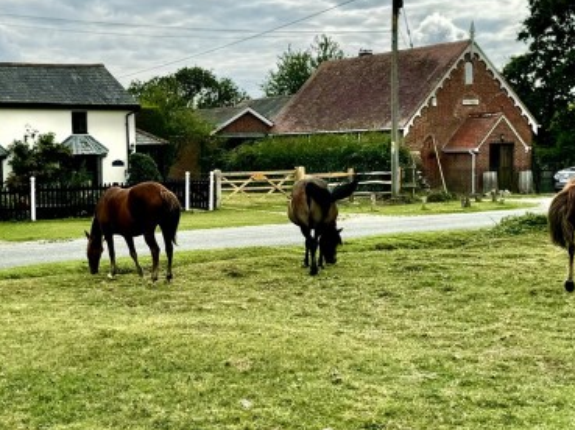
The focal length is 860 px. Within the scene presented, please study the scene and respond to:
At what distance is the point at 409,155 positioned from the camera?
47905mm

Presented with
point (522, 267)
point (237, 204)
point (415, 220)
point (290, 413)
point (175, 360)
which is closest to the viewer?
point (290, 413)

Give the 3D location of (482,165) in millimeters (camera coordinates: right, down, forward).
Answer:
(11561, -2908, 52901)

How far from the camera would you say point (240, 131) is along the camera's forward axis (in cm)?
6019

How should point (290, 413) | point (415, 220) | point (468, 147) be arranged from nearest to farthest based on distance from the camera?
1. point (290, 413)
2. point (415, 220)
3. point (468, 147)

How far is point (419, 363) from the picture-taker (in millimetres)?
9194

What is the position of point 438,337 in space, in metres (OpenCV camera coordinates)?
(1.81, 1.49, 10.56)

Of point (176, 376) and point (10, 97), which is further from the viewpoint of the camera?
point (10, 97)

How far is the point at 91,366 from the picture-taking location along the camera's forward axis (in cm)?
893

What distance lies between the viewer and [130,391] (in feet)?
26.8

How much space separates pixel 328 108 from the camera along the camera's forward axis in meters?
57.8

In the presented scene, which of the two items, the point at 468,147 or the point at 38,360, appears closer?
the point at 38,360

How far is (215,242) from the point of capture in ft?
75.8

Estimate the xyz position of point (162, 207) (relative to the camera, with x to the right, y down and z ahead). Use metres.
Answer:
(-2.18, -0.12, 14.79)

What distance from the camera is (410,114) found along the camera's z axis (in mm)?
51207

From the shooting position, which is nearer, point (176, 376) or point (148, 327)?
point (176, 376)

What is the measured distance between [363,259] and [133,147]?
30.3 m

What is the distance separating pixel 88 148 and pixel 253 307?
32845 millimetres

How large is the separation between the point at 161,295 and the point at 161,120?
39.4 meters

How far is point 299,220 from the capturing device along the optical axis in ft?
52.5

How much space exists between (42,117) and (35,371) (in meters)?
36.3

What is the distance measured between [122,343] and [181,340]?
2.28 ft

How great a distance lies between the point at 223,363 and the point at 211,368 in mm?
191
